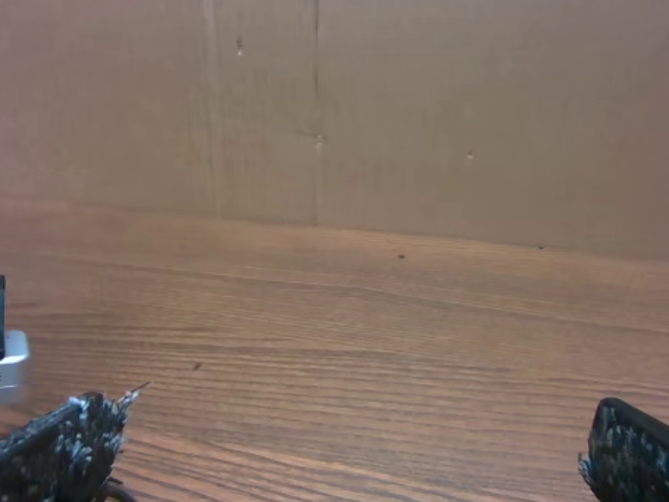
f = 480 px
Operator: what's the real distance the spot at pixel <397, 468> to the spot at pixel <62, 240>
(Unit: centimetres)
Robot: It's about 51.4 cm.
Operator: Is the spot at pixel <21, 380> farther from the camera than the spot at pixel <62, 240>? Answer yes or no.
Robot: No.
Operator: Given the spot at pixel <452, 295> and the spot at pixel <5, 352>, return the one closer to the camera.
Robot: The spot at pixel <5, 352> is the nearer one.
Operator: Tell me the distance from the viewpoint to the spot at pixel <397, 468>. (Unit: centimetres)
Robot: The spot at pixel <397, 468> sits about 30.4 cm away.
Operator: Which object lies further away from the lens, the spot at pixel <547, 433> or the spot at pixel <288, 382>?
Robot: The spot at pixel <288, 382>, by depth.
